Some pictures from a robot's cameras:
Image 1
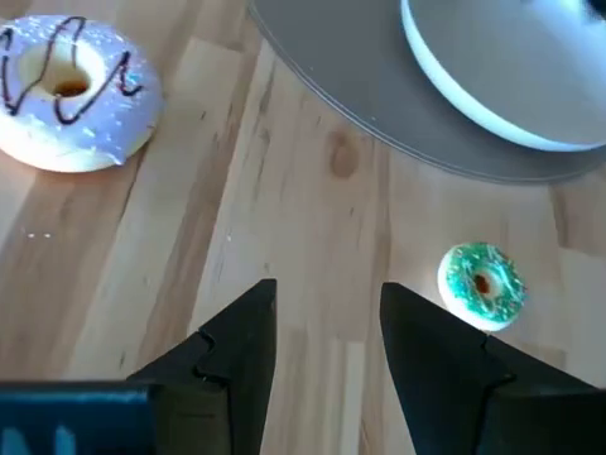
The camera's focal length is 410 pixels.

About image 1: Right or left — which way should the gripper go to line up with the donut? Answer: left
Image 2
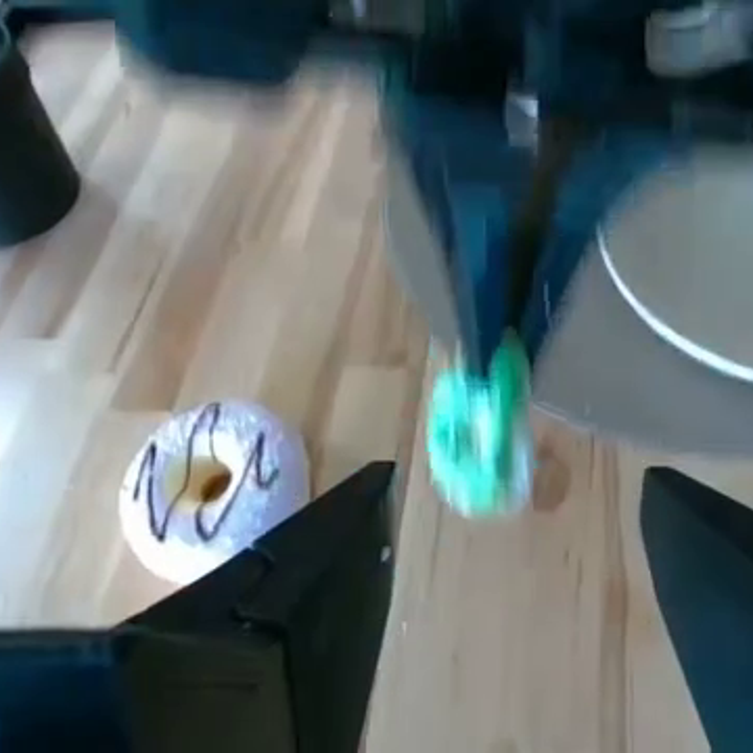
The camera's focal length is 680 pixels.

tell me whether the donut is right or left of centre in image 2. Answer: left
